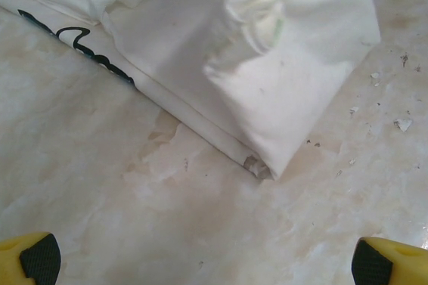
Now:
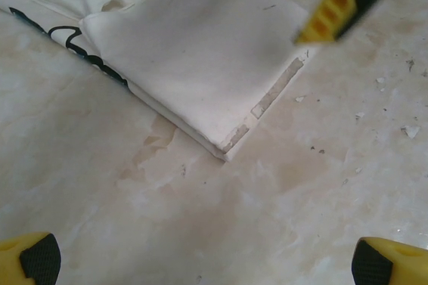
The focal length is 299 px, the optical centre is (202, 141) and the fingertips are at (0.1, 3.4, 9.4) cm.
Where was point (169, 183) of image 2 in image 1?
[172, 175]
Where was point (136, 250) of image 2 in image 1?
[142, 238]
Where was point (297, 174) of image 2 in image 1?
[293, 166]
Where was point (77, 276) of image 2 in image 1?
[87, 262]
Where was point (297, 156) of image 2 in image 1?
[294, 149]
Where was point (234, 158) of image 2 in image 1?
[234, 151]
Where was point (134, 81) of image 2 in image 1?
[142, 78]
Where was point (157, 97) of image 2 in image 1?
[161, 94]
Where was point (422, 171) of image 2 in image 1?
[412, 163]
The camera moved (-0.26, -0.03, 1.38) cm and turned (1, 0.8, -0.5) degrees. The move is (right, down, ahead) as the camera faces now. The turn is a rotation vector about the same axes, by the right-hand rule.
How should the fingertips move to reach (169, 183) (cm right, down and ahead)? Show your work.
Same point in image 1: (172, 175)
Lens distortion: small
Without the rotation = (172, 175) rotated by (-1, -0.8, 0.5) degrees = (167, 180)
Parallax in y = 180 - 183 = -3 px, too small to triangulate
Depth by eye ~ 24.4 cm
Right of the camera = (x - centre x) * depth / focal length = (169 - 202) * 24.4 / 299 = -2.7 cm
Down from the camera = (y - centre y) * depth / focal length = (183 - 141) * 24.4 / 299 = 3.4 cm
From the fingertips = (right, down, depth) - fingertips = (-2.7, 3.4, 24.4) - (0.1, 3.4, 9.4) = (-2.8, 0.0, 15.0) cm
Between the fingers? no
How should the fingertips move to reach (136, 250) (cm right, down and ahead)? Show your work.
Same point in image 1: (142, 238)
Lens distortion: small
Without the rotation = (142, 238) rotated by (-1, -0.8, 0.5) degrees = (136, 244)
Parallax in y = 244 - 250 = -6 px, too small to triangulate
Depth by eye ~ 22.1 cm
Right of the camera = (x - centre x) * depth / focal length = (136 - 202) * 22.1 / 299 = -4.9 cm
Down from the camera = (y - centre y) * depth / focal length = (250 - 141) * 22.1 / 299 = 8.1 cm
From the fingertips = (right, down, depth) - fingertips = (-4.9, 8.1, 22.1) - (0.1, 3.4, 9.4) = (-5.0, 4.7, 12.7) cm
Between the fingers? no
